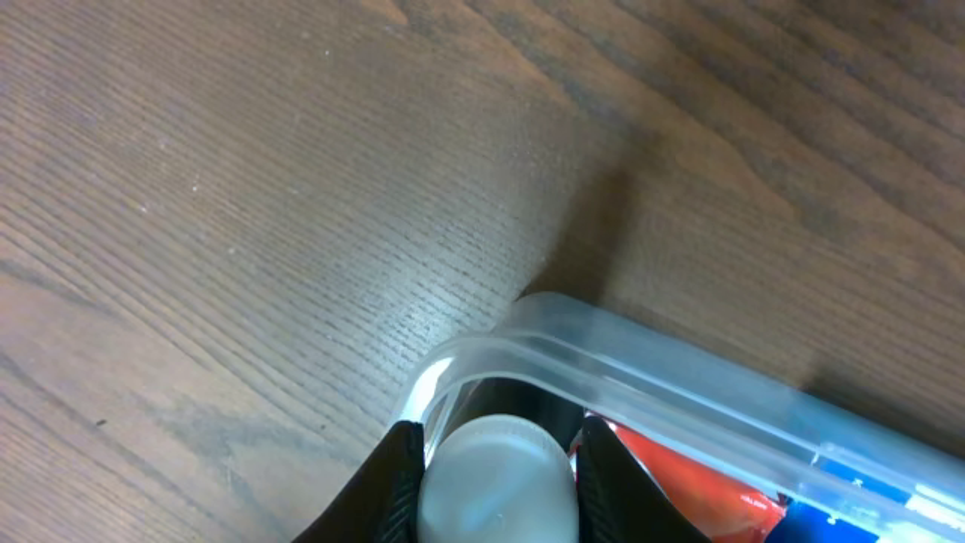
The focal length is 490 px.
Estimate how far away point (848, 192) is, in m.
0.168
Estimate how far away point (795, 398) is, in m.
0.182
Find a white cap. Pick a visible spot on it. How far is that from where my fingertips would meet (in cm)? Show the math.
Where the fingertips would meet: at (481, 446), depth ≈ 9.5 cm
White cap: at (498, 495), depth ≈ 7.4 cm
Ahead = object depth − fingertip depth = 7.4 − 9.5 = -2.1 cm
Right of the fingertips ≈ 0.3 cm
Down from the fingertips ≈ 0.0 cm
Distance = √(ahead² + right² + down²) = √((-2.1)² + 0.3² + 0.0²) = 2.1 cm
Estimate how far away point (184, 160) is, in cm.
21.6
